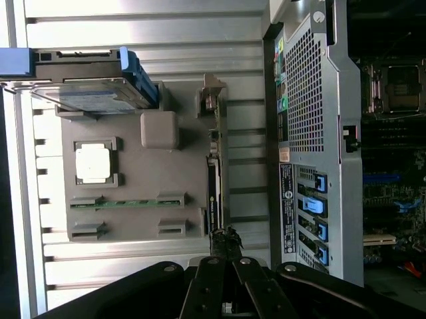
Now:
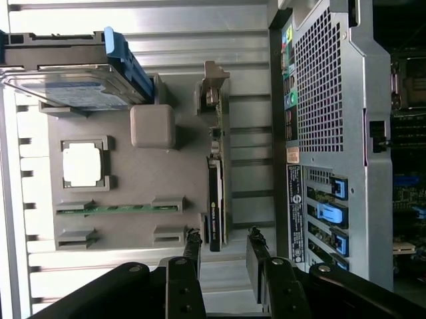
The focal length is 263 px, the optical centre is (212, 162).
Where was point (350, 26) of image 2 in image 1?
[328, 44]
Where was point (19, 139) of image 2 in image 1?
[35, 140]
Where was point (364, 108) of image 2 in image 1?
[338, 115]
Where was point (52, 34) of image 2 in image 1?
[75, 52]
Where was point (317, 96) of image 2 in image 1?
[303, 102]
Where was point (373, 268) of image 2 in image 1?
[346, 252]
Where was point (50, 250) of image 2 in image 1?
[64, 241]
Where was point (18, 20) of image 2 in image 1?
[36, 33]
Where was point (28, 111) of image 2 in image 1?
[43, 114]
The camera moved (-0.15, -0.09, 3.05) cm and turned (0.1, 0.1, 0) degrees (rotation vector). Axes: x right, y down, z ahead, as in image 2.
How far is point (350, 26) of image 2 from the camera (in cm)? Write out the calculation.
Same point in image 1: (328, 44)
Lens distortion: small
Without the rotation = (328, 44) rotated by (-0.1, -0.1, 0) degrees = (327, 45)
Parallax in x = 327 - 350 = -23 px
Pixels from centre = 327 - 212 = 115 px
Depth = (focal length × move right - pixels from centre × move ahead) / parallax = (263 × (-0.15) - 115 × 3.05) / (-23) = (-39.45 - 350.75) / (-23) = -390.2 / (-23) = 17.0 cm
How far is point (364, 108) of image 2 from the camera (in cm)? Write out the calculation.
Same point in image 1: (338, 115)
Lens distortion: small
Without the rotation = (338, 115) rotated by (-0.1, -0.1, 0) degrees = (337, 116)
Parallax in x = 337 - 364 = -27 px
Pixels from centre = 337 - 212 = 125 px
Depth = (focal length × move right - pixels from centre × move ahead) / parallax = (263 × (-0.15) - 125 × 3.05) / (-27) = (-39.45 - 381.25) / (-27) = -420.7 / (-27) = 15.6 cm
